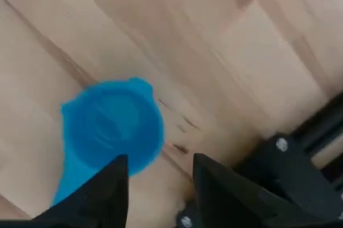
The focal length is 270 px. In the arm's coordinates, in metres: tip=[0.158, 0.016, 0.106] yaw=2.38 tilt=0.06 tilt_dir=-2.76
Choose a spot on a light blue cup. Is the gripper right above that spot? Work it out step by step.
Light blue cup: at (112, 129)
Spot straight below the gripper: (149, 107)
Gap right in the picture ≈ -0.028 m
Gap up in the picture ≈ -0.018 m
Picture right, in the arm's axes = (cos(yaw), sin(yaw)) = (cos(2.38), sin(2.38)) = (-0.724, 0.690)
Picture up, in the arm's axes = (-sin(yaw), cos(yaw)) = (-0.690, -0.724)
Move = gap right * picture right + gap up * picture up = -0.028 * (-0.724, 0.690) + (-0.018) * (-0.690, -0.724) = (0.033, -0.006) m
Target = tip + move = (0.158, 0.016) + (0.033, -0.006) = (0.191, 0.010) m
Length of the move = sqrt(0.033^2 + (-0.006)^2) = 0.034 m
Lined up (within 0.02 m)? 0.034 >= 0.02, so no
